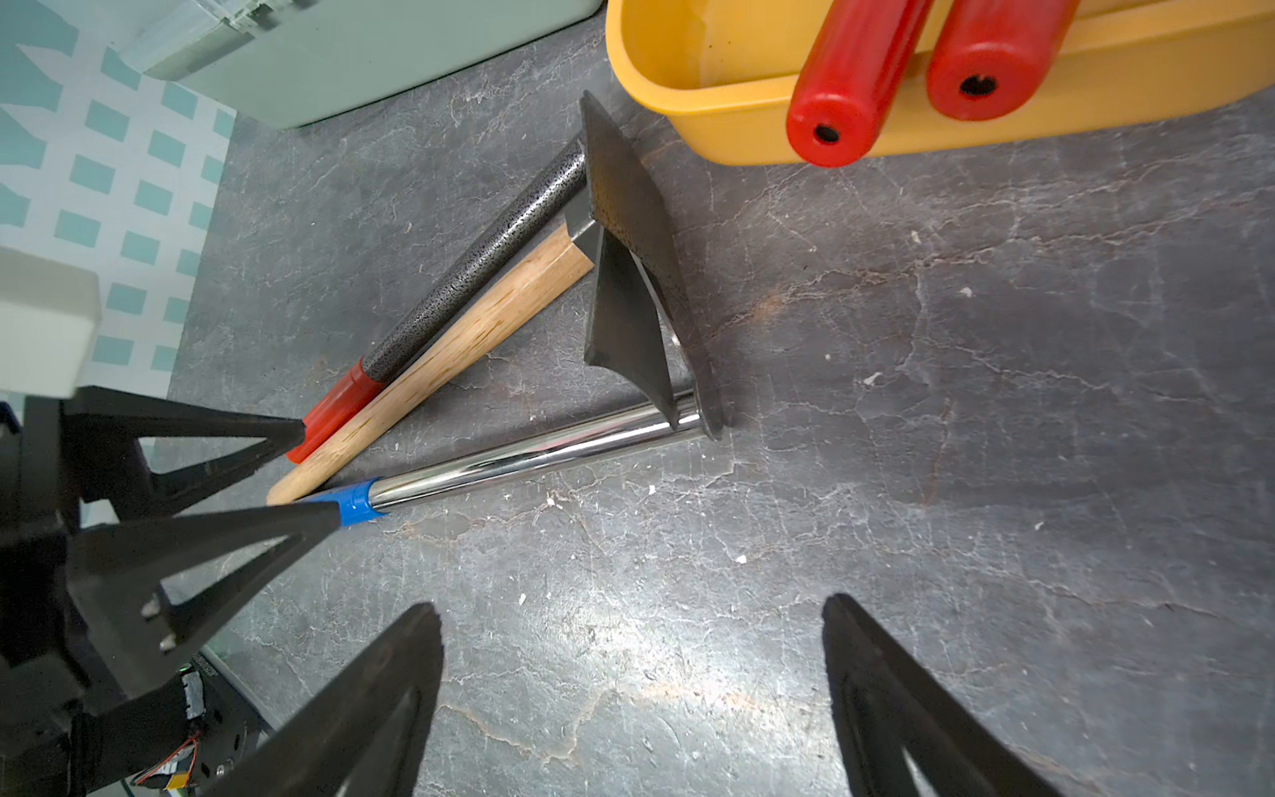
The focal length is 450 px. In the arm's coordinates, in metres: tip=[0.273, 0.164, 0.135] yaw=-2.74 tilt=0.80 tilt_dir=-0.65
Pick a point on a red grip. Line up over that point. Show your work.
Red grip: pixel (998, 45)
Going straight down, the gripper lands at: (753, 561)
Offset right in the image ≈ 0.084 m
Offset up in the image ≈ 0.125 m
Image right, in the arm's axes = (cos(yaw), sin(yaw)) = (cos(-2.74), sin(-2.74)) = (-0.920, -0.391)
Image up, in the arm's axes = (-sin(yaw), cos(yaw)) = (0.391, -0.920)
Move = offset right × image right + offset up × image up = 0.084 × (-0.920, -0.391) + 0.125 × (0.391, -0.920) = (-0.028, -0.148) m
Goal = tip + move = (0.273, 0.164) + (-0.028, -0.148) = (0.245, 0.016) m
Distance to move = √((-0.028)² + (-0.148)²) = 0.151 m
Lined up to begin with (within 0.02 m)? 0.151 ≥ 0.02, so no
